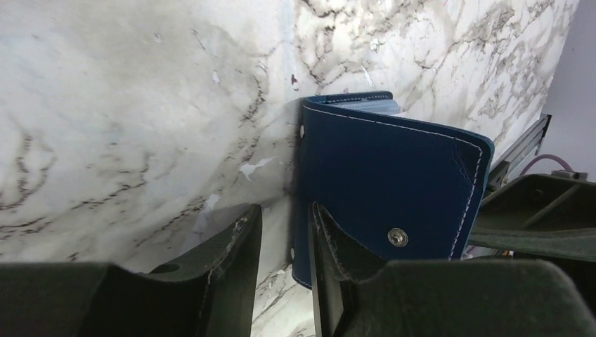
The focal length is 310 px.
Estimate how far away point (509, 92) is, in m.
0.38
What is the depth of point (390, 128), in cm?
12.3
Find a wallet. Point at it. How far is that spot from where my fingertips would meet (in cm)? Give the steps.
Where the fingertips would meet: pixel (286, 210), depth: about 14.9 cm
Wallet: pixel (391, 170), depth: about 12.8 cm
Forward = object depth - fingertip depth = 12.8 - 14.9 = -2.1 cm
Right of the fingertips: about 4.5 cm
Down from the fingertips: about -2.0 cm
Straight-line distance = sqrt(forward^2 + right^2 + down^2) = sqrt((-2.1)^2 + 4.5^2 + (-2.0)^2) = 5.4 cm
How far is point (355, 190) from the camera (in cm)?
13.9
